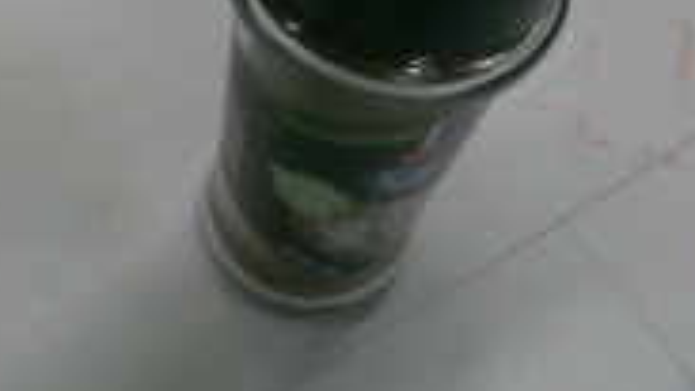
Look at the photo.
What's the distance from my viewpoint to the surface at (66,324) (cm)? 14.9 cm
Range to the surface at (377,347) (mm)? 159 mm
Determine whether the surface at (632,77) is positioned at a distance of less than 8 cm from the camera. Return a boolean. false
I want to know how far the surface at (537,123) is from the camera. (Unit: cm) 19.2 cm
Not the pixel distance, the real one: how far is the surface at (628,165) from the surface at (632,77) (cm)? 2.5 cm
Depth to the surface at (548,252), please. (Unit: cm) 17.6 cm
